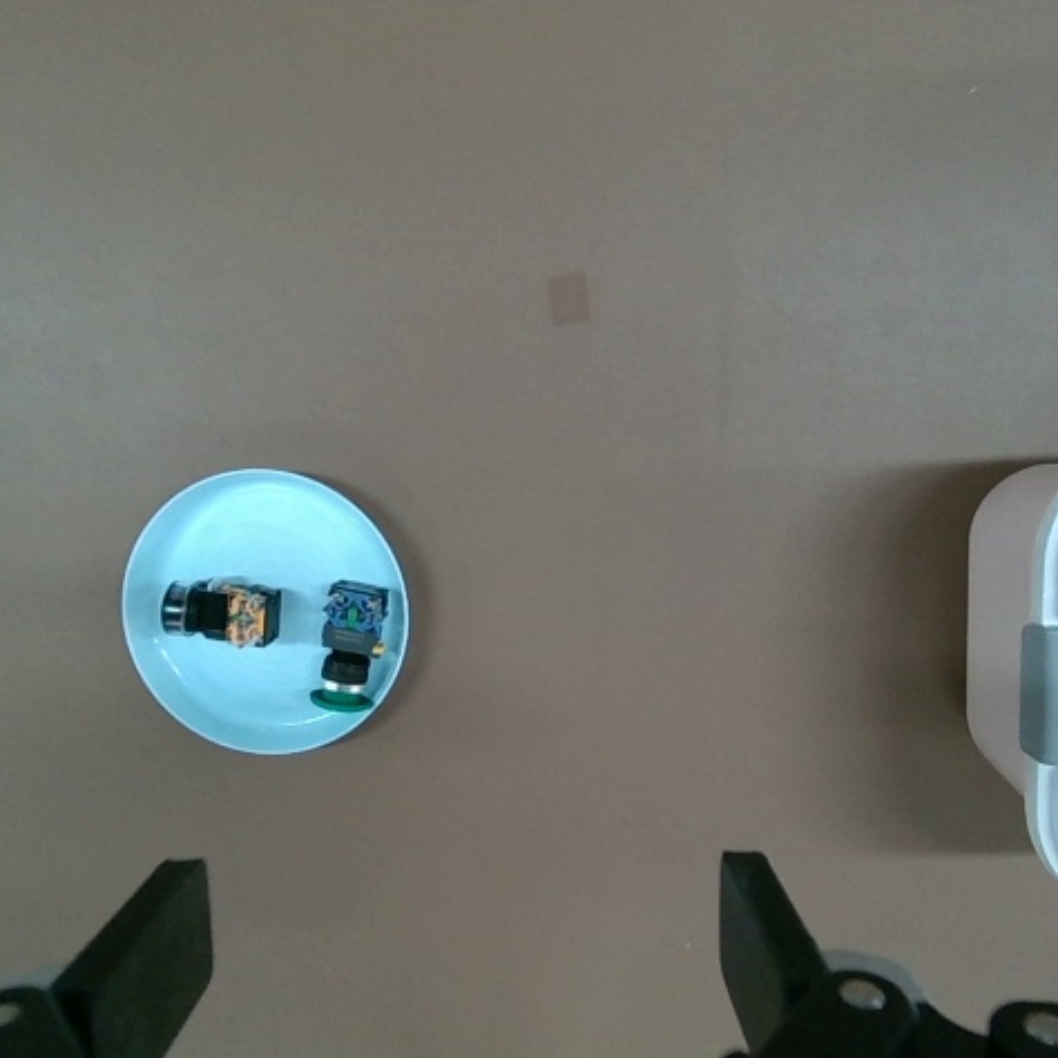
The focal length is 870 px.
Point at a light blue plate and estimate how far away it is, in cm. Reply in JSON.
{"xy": [266, 525], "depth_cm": 55.6}
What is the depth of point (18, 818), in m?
0.591
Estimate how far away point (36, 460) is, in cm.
56.1
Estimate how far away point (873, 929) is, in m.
0.569
